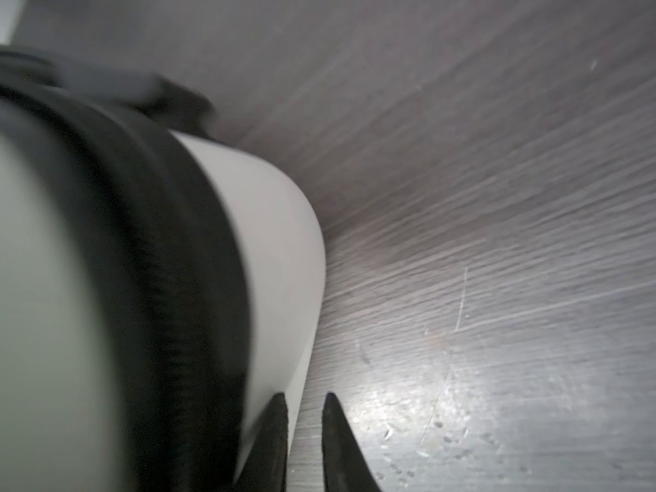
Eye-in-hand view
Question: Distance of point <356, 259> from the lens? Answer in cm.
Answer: I'd estimate 14.2 centimeters.

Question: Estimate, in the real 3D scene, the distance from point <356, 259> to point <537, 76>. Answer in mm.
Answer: Straight line: 95 millimeters.

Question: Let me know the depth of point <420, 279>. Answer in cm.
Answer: It's roughly 13.1 centimeters from the lens.

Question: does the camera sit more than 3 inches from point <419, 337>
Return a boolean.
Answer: true

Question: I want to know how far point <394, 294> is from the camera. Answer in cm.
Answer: Estimated at 13.8 centimeters.

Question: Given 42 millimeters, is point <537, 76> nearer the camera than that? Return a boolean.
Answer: false

